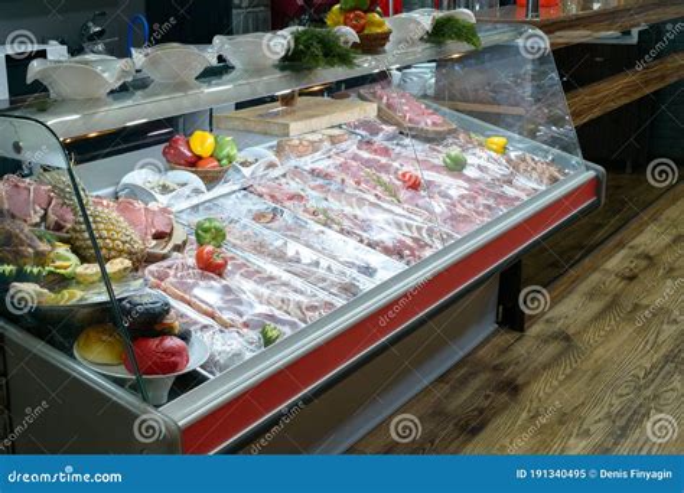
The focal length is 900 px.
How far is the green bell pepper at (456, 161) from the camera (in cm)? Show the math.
Edges: (442, 160), (466, 160)
Physical size ≈ 11.1 cm
Size in pixels = 466 - 442 = 24 px
Depth = focal length · physical size / size in pixels = 900 · 11.1 / 24 = 416.2 cm
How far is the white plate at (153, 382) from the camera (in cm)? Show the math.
Edges: (75, 358), (209, 348)
Physical size ≈ 33.3 cm
Size in pixels = √((209 - 75)² + (358 - 348)²) = 134 px
Depth = focal length · physical size / size in pixels = 900 · 33.3 / 134 = 223.7 cm
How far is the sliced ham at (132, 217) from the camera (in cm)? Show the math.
Edges: (116, 200), (150, 241)
Physical size ≈ 16.7 cm
Size in pixels = √((150 - 116)² + (241 - 200)²) = 53 px
Depth = focal length · physical size / size in pixels = 900 · 16.7 / 53 = 283.6 cm
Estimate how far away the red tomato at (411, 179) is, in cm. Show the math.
Edges: (399, 179), (421, 179)
Physical size ≈ 9.3 cm
Size in pixels = 421 - 399 = 22 px
Depth = focal length · physical size / size in pixels = 900 · 9.3 / 22 = 380.5 cm
